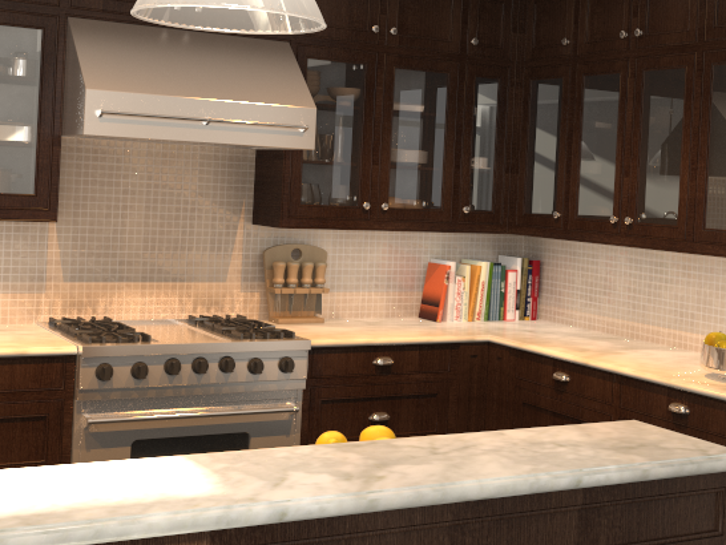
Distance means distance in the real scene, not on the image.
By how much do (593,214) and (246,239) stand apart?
1.53 m

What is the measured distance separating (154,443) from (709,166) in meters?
2.35

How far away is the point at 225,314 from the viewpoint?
5232 mm

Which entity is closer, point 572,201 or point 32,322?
point 32,322

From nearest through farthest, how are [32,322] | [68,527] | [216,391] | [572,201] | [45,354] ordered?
[68,527]
[45,354]
[216,391]
[32,322]
[572,201]

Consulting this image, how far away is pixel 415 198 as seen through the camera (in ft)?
17.4

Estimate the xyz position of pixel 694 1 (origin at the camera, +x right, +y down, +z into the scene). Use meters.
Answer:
(1.30, -1.06, 4.49)

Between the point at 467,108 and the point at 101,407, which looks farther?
the point at 467,108

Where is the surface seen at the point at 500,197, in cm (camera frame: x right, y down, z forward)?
(65, -36, 552)

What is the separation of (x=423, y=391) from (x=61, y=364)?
60.9 inches

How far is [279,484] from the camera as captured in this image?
1807 millimetres

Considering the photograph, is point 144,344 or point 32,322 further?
point 32,322

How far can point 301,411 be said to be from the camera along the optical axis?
4.75 m

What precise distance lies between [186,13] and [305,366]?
110 inches

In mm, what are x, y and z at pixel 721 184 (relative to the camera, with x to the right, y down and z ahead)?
(1357, -334, 4385)

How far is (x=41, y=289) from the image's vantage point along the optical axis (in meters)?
4.84

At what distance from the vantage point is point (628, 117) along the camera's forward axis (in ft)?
15.9

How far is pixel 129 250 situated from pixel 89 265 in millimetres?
177

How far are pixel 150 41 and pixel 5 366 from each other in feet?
4.43

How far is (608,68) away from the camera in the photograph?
4.94m

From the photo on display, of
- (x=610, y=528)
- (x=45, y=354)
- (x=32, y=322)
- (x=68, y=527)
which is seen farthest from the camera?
(x=32, y=322)

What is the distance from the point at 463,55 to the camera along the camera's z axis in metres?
5.35

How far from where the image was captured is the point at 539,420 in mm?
4896
